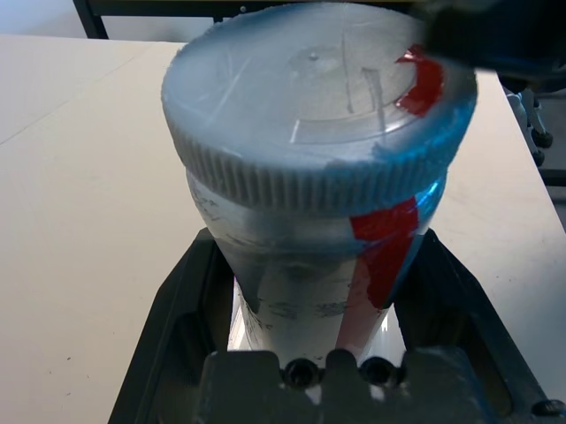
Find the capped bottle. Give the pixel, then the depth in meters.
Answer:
(318,176), 0.053 meters

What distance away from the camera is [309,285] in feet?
0.252

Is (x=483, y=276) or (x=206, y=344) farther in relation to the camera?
(x=483, y=276)

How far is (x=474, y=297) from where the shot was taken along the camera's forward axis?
0.260ft

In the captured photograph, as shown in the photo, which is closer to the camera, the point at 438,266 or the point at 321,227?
the point at 321,227

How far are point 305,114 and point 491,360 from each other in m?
0.059

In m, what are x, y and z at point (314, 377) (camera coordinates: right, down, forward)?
(0.005, 0.028, 0.060)

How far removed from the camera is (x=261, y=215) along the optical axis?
62 millimetres

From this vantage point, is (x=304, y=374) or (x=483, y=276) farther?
(x=483, y=276)

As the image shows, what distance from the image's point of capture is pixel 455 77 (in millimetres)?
61

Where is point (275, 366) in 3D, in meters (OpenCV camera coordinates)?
(-0.001, 0.027, 0.061)

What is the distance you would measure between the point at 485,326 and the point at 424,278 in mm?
16

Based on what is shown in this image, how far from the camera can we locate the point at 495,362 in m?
0.066

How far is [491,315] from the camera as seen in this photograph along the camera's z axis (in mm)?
75

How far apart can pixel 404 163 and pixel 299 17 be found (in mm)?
44

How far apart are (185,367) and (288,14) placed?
0.271 ft

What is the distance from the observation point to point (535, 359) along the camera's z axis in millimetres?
188

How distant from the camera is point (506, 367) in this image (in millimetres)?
65
